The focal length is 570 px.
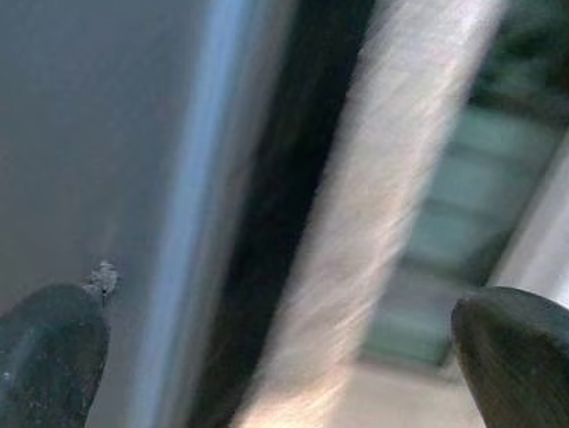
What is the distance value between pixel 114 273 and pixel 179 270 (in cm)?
1.3

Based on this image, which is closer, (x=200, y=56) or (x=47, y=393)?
(x=47, y=393)

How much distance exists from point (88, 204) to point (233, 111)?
0.03 metres

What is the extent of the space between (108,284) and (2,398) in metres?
0.05

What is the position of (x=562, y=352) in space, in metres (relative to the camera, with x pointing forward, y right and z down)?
(0.073, 0.035, 0.018)

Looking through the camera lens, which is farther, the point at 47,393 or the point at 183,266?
the point at 183,266

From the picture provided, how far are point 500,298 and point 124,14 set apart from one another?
3.03 inches

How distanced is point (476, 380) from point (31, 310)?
0.07 metres

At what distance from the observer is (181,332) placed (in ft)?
0.37

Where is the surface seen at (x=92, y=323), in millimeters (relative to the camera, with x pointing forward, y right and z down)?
(87, -30, 17)

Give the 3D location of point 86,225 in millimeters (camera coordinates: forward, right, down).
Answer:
(104, -37, 2)

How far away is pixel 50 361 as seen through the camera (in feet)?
0.23

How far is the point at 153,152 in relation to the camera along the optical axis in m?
0.10

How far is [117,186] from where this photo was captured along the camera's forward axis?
10.1 centimetres

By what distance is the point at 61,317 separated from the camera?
7.7 centimetres

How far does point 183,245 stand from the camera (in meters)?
0.11

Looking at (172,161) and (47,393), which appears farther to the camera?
(172,161)

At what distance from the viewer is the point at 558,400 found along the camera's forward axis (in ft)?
0.24

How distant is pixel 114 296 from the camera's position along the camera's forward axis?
0.358 feet

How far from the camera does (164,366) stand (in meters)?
0.12

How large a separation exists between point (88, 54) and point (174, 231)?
3.3 cm
